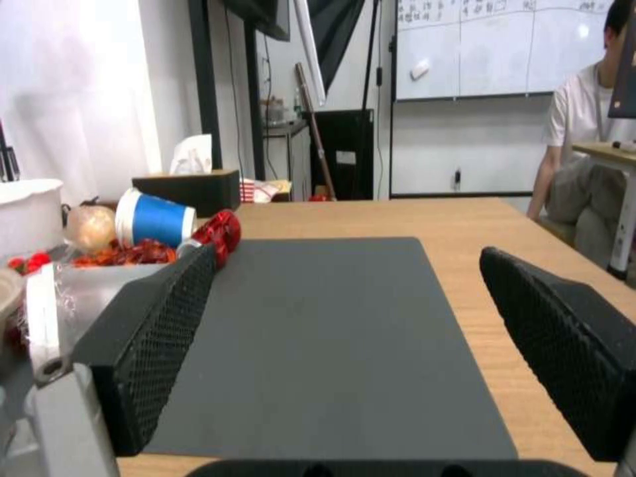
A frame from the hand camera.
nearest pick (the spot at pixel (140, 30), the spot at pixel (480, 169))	The spot at pixel (140, 30)
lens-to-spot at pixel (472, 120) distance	2.73 m
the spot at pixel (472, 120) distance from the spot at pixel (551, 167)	1.18 m
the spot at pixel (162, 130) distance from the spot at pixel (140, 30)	0.18 m
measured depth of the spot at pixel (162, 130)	0.85 m
